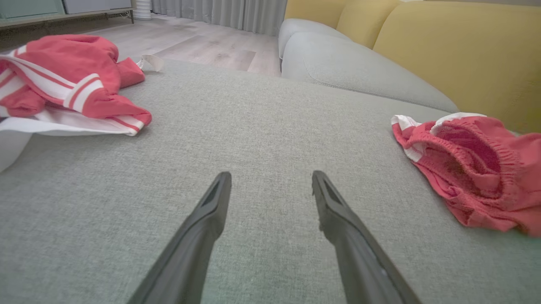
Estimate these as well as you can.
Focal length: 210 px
The distance between the camera and the mustard-yellow padded backrest at (x=444, y=51) comes out to 32.4 inches.
The distance between the lens and the spot at pixel (x=53, y=61) is 7.8 inches.
In the comparison between the spot at pixel (x=356, y=141) and the spot at pixel (x=189, y=242), the closer to the camera is the spot at pixel (x=189, y=242).
